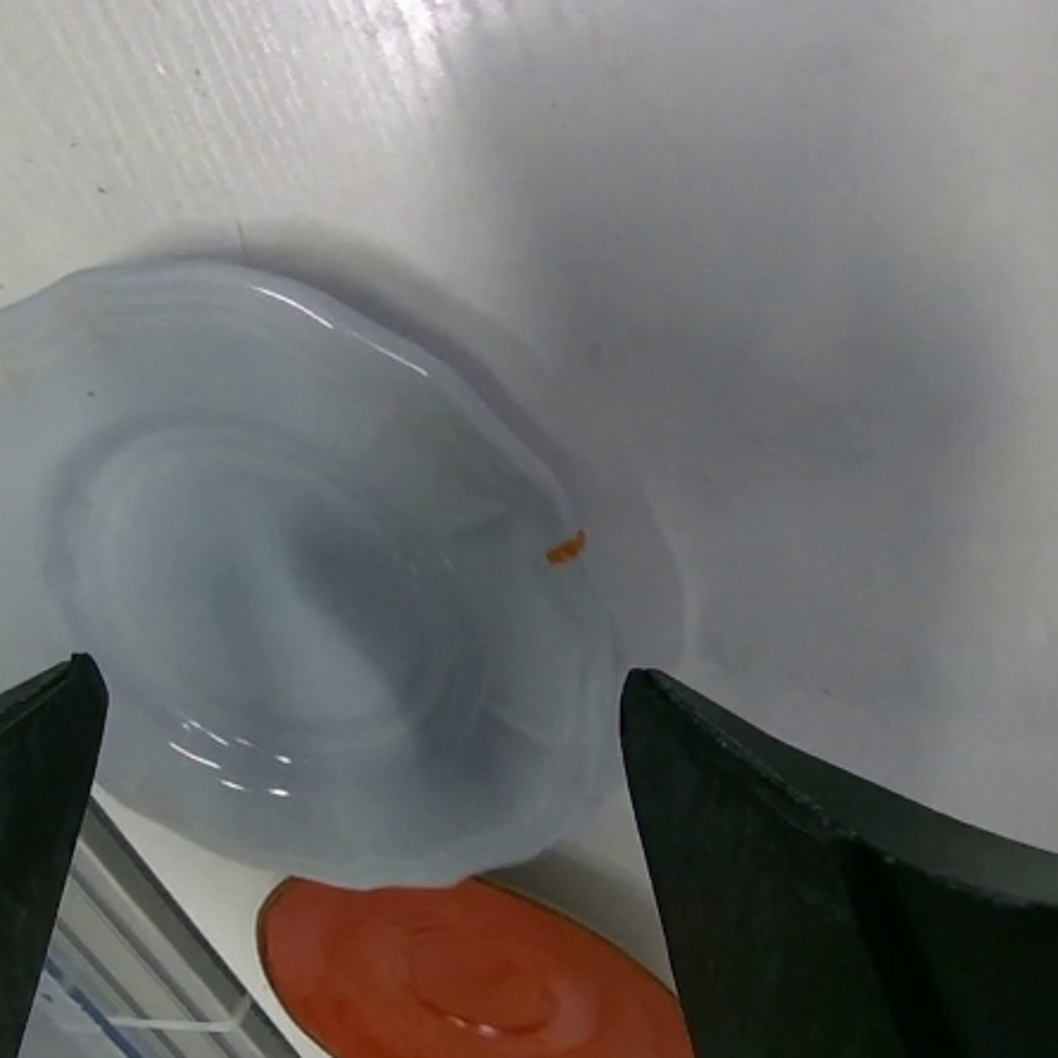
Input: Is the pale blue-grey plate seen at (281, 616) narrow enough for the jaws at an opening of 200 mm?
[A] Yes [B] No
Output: A
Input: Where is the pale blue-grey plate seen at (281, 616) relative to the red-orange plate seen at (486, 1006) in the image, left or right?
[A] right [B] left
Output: B
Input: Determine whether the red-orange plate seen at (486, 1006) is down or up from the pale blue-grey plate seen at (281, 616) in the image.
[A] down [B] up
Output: A
